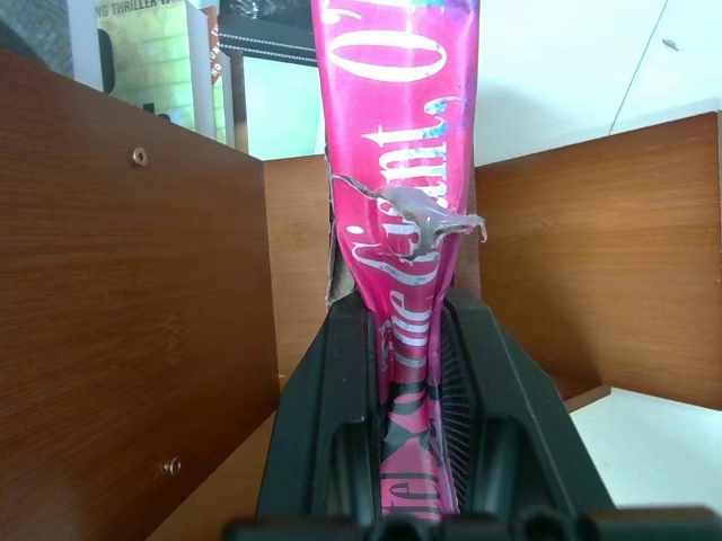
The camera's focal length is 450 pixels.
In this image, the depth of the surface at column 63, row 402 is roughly 14.8 cm.
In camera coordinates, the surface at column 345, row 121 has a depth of 8.0 cm.
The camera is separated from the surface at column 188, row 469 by 21.5 cm.
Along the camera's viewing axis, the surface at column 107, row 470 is 16.7 cm out.
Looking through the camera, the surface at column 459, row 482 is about 7.4 cm away.
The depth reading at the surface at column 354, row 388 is 6.6 cm.
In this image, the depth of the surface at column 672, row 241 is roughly 25.1 cm.
